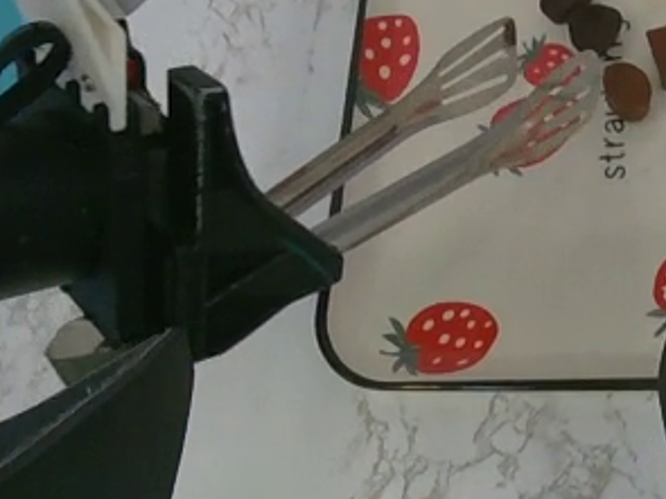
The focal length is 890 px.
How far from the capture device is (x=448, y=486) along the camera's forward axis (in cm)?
44.5

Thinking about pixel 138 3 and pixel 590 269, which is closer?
pixel 138 3

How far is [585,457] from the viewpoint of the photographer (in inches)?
16.66

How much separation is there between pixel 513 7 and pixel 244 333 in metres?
0.314

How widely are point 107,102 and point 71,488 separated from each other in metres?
0.177

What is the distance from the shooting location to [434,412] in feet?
1.519

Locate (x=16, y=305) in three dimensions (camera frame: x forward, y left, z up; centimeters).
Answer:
(60.7, 20.6, -3.7)

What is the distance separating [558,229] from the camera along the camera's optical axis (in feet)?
1.551

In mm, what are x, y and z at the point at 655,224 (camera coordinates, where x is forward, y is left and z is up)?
(452, -171, 13)

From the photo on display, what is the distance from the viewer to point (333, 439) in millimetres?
480

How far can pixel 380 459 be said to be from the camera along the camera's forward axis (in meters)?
0.465

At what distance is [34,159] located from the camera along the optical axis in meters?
0.271

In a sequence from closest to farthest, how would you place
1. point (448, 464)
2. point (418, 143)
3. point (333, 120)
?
point (448, 464)
point (418, 143)
point (333, 120)

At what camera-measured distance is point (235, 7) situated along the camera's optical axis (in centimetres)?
64.2

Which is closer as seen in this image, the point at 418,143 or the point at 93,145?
the point at 93,145

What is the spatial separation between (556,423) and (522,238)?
0.341 ft

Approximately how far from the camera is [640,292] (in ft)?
1.445

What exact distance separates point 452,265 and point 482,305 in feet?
0.101

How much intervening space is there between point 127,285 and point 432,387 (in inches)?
8.27

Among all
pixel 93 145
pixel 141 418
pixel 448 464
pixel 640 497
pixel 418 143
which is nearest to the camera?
pixel 141 418

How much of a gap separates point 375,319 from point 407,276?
30 millimetres

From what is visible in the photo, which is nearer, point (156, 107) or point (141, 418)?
point (141, 418)

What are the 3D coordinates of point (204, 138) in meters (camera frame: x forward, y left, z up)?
(0.272, 0.038, 0.033)
